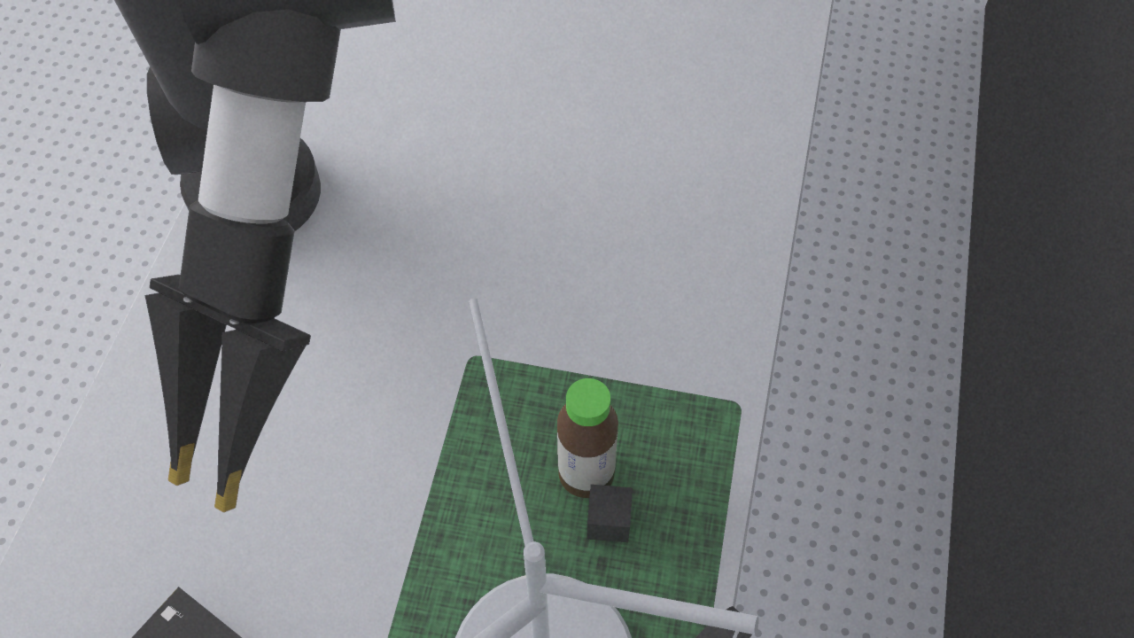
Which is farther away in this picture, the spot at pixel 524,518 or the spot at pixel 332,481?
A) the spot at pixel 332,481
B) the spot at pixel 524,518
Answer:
A
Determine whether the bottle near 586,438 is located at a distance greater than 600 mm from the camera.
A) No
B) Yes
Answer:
B
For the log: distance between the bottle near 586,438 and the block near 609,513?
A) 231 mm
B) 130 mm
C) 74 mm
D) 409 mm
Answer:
C
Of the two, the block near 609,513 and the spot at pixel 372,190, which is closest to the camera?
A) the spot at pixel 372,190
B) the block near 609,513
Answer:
B
